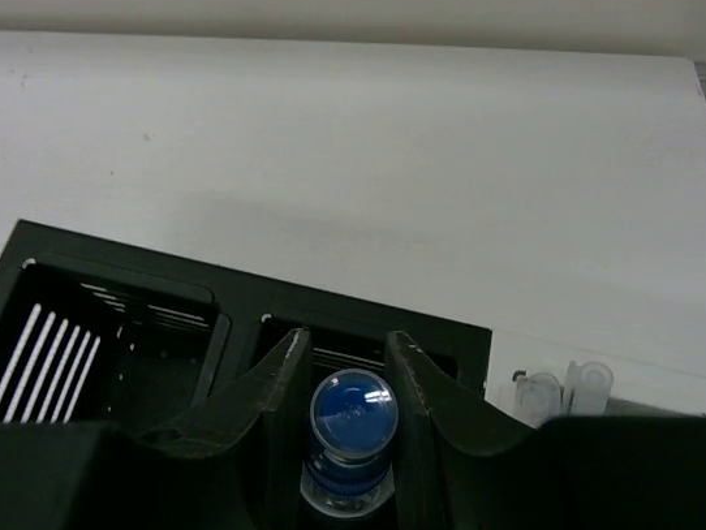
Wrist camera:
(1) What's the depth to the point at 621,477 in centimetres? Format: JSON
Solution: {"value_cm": 3.1}
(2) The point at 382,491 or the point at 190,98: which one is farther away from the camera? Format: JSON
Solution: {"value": "point at 190,98"}
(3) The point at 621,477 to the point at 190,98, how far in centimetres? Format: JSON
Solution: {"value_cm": 38.5}
